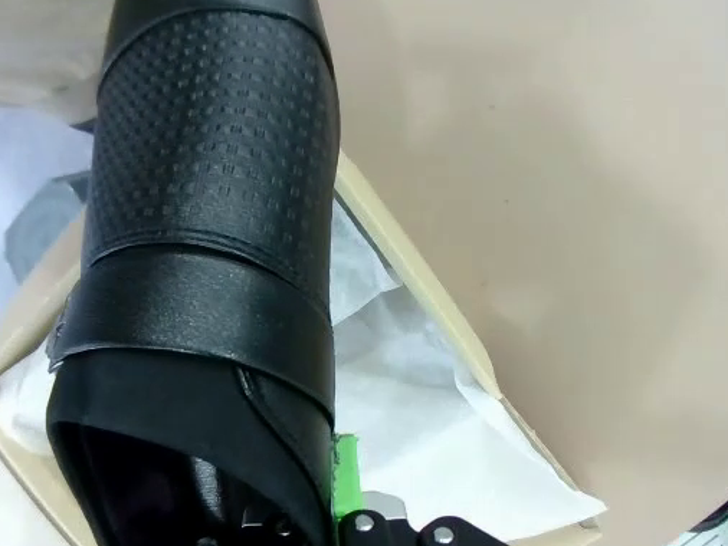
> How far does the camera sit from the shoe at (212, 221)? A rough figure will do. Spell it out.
Ten centimetres.
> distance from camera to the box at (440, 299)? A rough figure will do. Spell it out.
Thirty centimetres.
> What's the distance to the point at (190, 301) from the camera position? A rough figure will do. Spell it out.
Nine centimetres.
